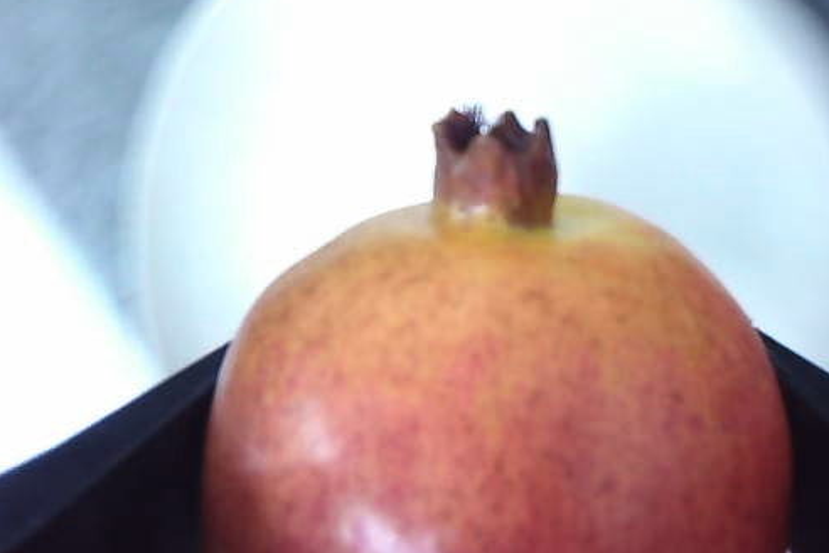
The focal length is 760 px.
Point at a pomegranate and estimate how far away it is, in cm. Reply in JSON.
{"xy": [502, 385], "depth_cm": 7.5}
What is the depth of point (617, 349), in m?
0.079
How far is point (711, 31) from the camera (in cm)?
17.8
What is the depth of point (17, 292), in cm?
27.5
